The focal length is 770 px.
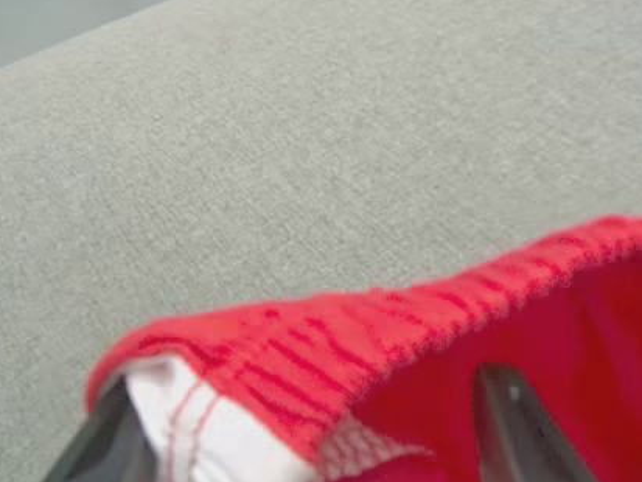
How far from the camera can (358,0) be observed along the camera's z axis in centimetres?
40.9

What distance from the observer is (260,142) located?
1.006ft

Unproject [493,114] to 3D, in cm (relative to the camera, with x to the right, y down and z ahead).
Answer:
(6.5, -4.7, 29.3)

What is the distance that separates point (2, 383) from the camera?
0.775 feet

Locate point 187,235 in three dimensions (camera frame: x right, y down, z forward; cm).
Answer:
(-4.7, -0.2, 26.9)

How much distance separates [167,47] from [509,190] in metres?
0.217

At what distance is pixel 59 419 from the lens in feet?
0.715

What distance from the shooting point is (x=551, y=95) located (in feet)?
0.981

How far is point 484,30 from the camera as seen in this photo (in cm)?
35.4

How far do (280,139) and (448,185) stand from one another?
7.6 centimetres

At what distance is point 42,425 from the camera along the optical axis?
218 mm

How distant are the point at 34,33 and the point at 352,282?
1.594 metres

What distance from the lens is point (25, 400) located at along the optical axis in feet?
0.748

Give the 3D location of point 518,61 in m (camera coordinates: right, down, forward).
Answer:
(0.081, -0.073, 0.324)

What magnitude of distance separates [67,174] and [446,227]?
0.537ft

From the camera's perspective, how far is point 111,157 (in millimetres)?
322
